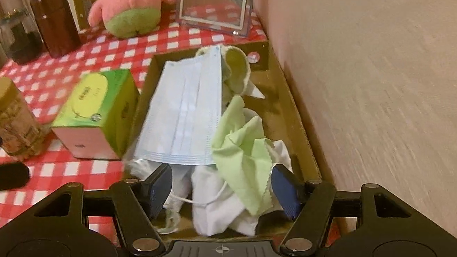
Question: Suppose the robot picks up the jar at (51, 10), then the plush at (128, 10). Which way does its hand move between the picks, left or right?
1: right
2: left
Answer: 1

Question: If the plush at (128, 10) were spun around to face directly toward the jar at (51, 10), which side of the picture would it be facing, left or right?
1: right
2: left
Answer: 2

